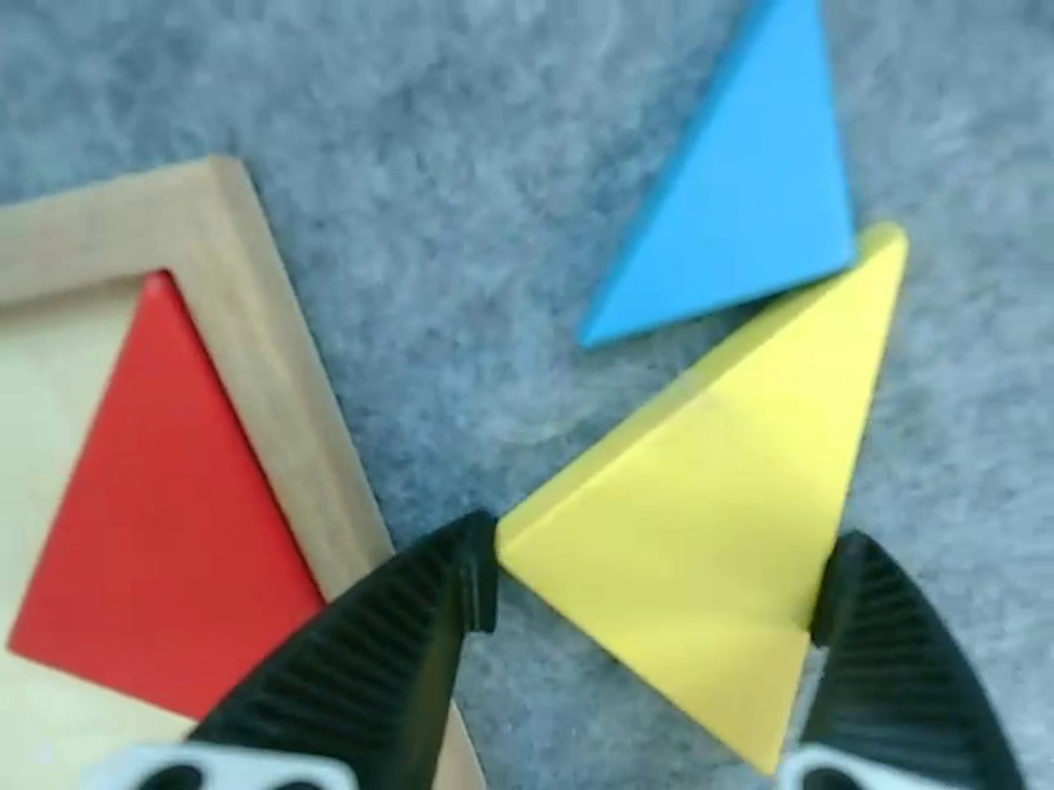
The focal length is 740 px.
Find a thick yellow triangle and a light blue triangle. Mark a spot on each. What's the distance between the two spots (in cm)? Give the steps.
Thick yellow triangle: pixel (708, 543), depth ~ 10.5 cm
Light blue triangle: pixel (741, 181), depth ~ 8.3 cm
Offset across the image ~ 4.5 cm
Depth offset = 10.5 - 8.3 = 2.2 cm
Distance = sqrt(offset across the image**2 + depth offset**2) = sqrt(4.5**2 + 2.2**2) = 5.0 cm
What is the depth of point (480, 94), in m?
0.087
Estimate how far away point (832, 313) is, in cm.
9.0
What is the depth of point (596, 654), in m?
0.127
